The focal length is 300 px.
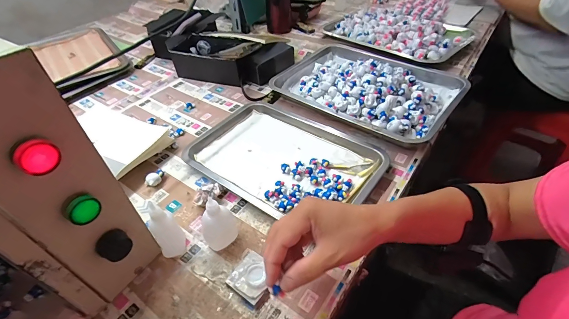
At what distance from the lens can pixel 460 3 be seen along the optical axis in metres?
0.960

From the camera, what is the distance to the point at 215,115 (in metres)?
0.638

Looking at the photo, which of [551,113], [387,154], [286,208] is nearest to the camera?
[286,208]

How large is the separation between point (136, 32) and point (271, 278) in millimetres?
1062

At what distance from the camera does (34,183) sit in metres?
0.247

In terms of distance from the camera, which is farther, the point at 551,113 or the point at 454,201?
the point at 551,113

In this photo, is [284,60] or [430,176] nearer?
[284,60]

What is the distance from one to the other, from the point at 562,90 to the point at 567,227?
96.0 centimetres

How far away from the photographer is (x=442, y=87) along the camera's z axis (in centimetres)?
62.5

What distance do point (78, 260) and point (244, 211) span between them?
0.691ft

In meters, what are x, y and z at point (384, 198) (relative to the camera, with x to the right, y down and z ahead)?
(0.153, 0.061, 0.455)

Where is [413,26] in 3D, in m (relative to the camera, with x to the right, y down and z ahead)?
(0.323, -0.336, 0.748)

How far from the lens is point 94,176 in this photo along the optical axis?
0.285 meters

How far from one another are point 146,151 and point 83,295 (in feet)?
0.867

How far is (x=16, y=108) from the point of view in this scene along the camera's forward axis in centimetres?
21.7

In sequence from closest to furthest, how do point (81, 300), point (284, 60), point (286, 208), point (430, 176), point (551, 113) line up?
1. point (81, 300)
2. point (286, 208)
3. point (284, 60)
4. point (551, 113)
5. point (430, 176)

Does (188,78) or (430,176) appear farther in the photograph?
(430,176)

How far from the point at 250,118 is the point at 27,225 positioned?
0.416 meters

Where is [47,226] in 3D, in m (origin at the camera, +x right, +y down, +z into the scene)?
(-0.213, 0.060, 0.267)

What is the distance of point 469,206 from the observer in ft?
1.133

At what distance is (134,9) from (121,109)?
73.9cm

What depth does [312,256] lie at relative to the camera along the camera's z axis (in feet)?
0.912

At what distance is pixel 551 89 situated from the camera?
959mm
